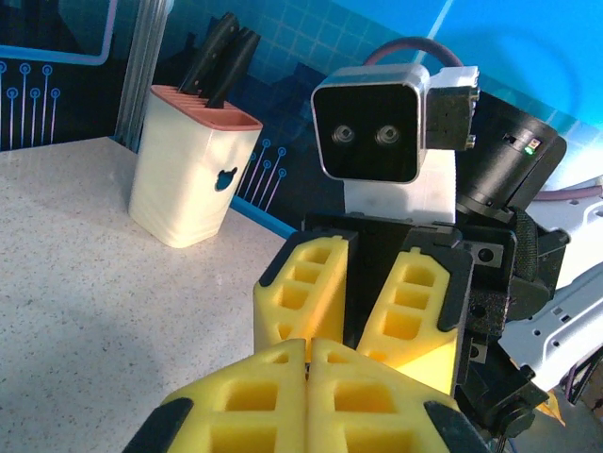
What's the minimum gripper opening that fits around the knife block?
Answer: About 14.6cm, judging by the image.
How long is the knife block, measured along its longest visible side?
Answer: Roughly 20.5cm at its longest.
